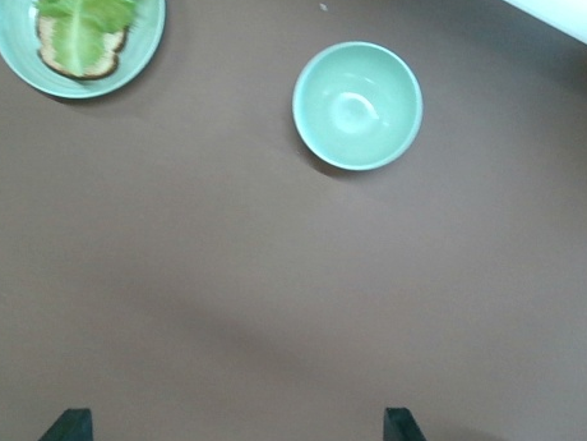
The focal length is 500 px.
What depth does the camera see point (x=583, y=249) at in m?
~0.587m

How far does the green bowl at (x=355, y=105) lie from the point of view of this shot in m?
~0.566m

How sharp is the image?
Slightly soft and a bit grainy

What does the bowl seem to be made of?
It looks like glossy ceramic or plastic.

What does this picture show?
A brownish-grey surface seen from above holds an empty pale green bowl and, at the top left, a matching plate with lettuce on a slice of bread, with dark gripper tips at the bottom edge.

